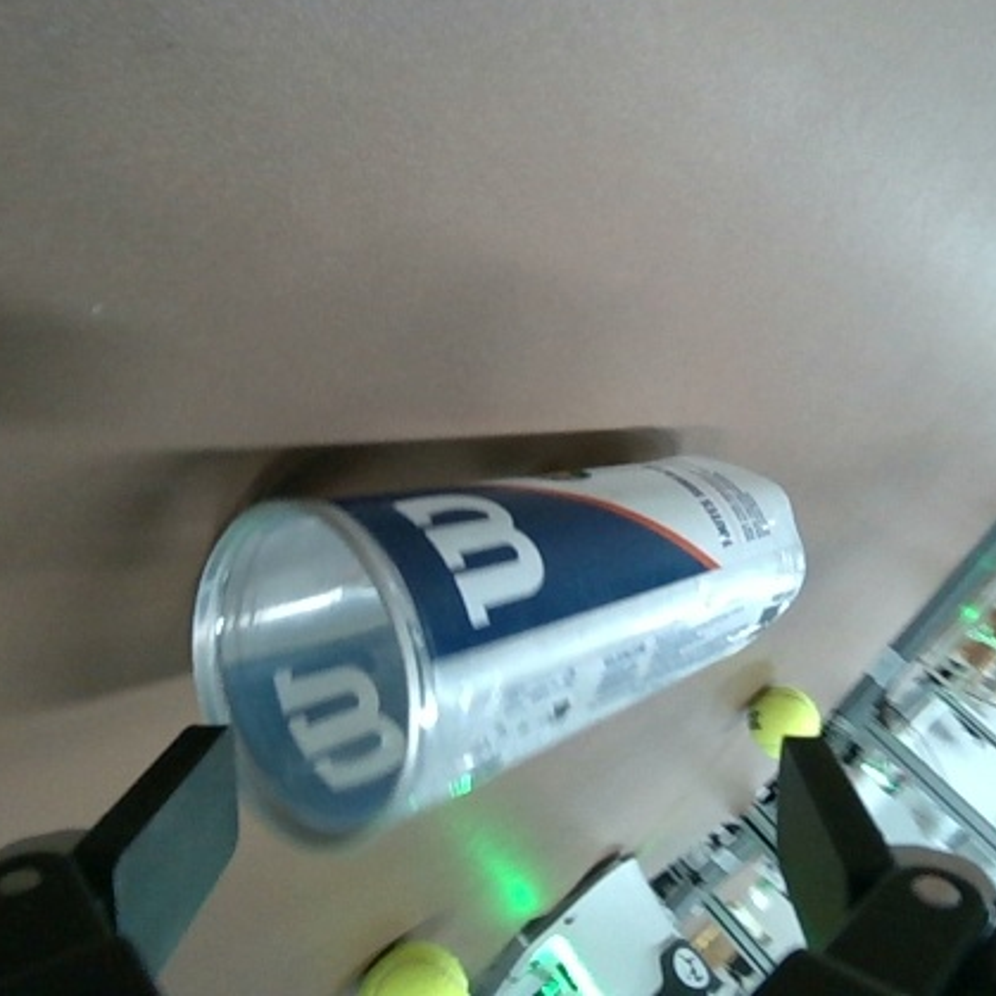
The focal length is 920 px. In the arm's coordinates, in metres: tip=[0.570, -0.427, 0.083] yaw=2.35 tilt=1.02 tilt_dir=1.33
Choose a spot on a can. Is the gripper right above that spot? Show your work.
Can: at (512, 628)
Where the gripper would land: (417, 674)
Error right in the image ≈ 0.023 m
Error up in the image ≈ -0.010 m (measured parallel to the ground, though from here the point appears above the landing spot)
Image right, in the arm's axes = (cos(yaw), sin(yaw)) = (cos(2.35), sin(2.35)) = (-0.703, 0.711)
Image up, in the arm's axes = (-sin(yaw), cos(yaw)) = (-0.711, -0.703)
Move = error right × image right + error up × image up = 0.023 × (-0.703, 0.711) + (-0.010) × (-0.711, -0.703) = (-0.009, 0.023) m
New position = tip + move = (0.570, -0.427) + (-0.009, 0.023) = (0.561, -0.404) m
Length of the move = √((-0.009)² + 0.023²) = 0.025 m
Lined up (within 0.02 m)? 0.025 ≥ 0.02, so no
